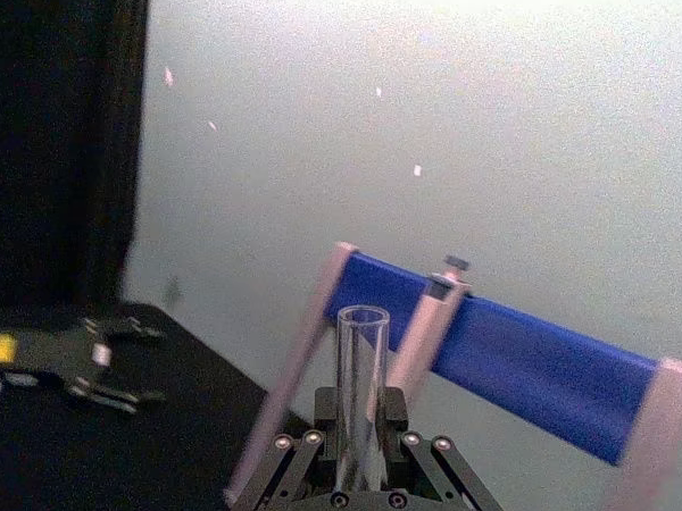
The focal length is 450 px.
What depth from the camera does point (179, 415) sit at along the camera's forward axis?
568 millimetres

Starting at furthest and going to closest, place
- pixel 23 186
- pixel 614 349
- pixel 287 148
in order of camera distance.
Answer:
pixel 23 186 → pixel 287 148 → pixel 614 349

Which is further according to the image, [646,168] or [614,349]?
[646,168]

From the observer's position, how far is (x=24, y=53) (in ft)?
2.62

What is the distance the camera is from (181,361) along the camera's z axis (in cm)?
70.4

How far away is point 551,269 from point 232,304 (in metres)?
0.50

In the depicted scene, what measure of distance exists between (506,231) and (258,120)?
1.407 ft

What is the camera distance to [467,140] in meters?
0.47

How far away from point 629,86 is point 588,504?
0.36 m

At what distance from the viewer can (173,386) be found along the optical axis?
0.63 metres

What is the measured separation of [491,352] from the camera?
32.7cm

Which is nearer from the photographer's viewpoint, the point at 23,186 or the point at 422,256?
the point at 422,256

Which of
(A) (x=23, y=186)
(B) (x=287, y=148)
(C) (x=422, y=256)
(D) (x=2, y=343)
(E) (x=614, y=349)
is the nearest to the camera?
(E) (x=614, y=349)

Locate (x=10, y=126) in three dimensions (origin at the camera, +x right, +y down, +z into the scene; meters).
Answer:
(-0.602, -0.236, 0.807)

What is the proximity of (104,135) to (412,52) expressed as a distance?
27.27 inches

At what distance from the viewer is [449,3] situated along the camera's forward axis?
1.587 feet

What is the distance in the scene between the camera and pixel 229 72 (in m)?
0.75

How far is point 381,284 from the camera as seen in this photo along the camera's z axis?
40.2 centimetres

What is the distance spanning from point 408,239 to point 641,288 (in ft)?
0.76

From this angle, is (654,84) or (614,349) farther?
(654,84)

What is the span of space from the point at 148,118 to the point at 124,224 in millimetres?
232

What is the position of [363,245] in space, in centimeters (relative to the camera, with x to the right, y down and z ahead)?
(2.8, -1.2, 55.9)

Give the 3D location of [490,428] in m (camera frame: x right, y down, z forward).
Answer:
(0.150, 0.174, 0.446)
